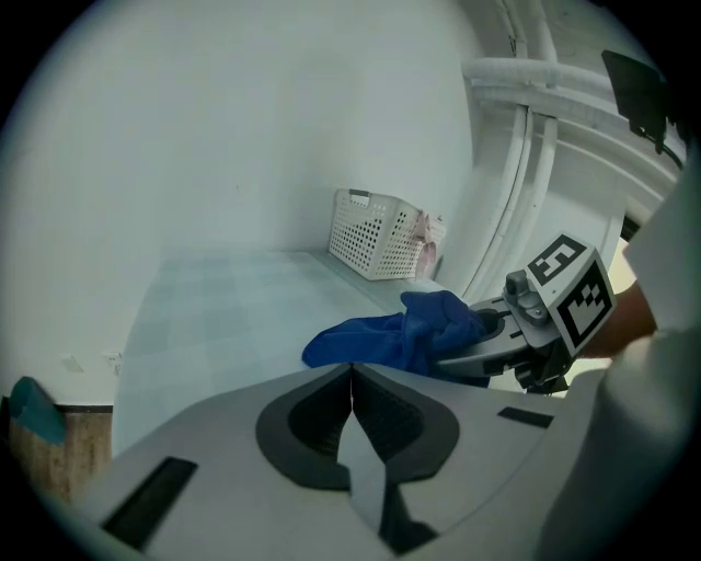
Of the surface at (481, 192) and the surface at (301, 203), the one in front from the camera's view is the surface at (301, 203).
Between the surface at (480, 373) and the surface at (383, 261), the distance is 339 mm.
Of the surface at (383, 261) and the surface at (416, 350), the camera is farther from the surface at (383, 261).
The z-distance from the camera to the surface at (475, 283) is 1059 mm.
Comparing the surface at (480, 373) and the surface at (376, 170), the more distant object is the surface at (376, 170).
The segment joining the surface at (301, 203) and the surface at (376, 170) has a length of 307 mm.
Measured in 3D, the distance from the surface at (416, 350) to the surface at (481, 192) is 1394 mm.
